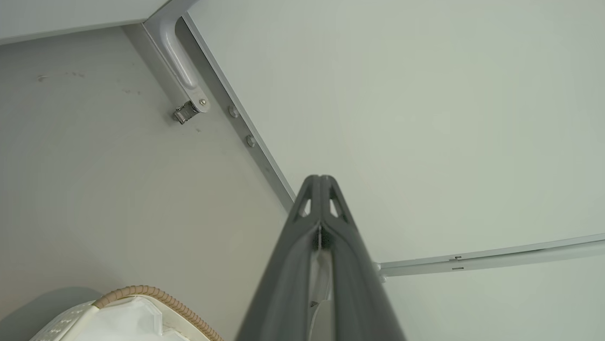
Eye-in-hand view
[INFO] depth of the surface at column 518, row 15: 17.2 in
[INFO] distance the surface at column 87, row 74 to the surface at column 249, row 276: 22.1 in
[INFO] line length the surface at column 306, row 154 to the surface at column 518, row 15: 21.0 in
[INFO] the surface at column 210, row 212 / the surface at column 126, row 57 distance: 14.8 in
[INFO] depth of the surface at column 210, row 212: 25.1 in
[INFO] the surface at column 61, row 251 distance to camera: 15.1 in
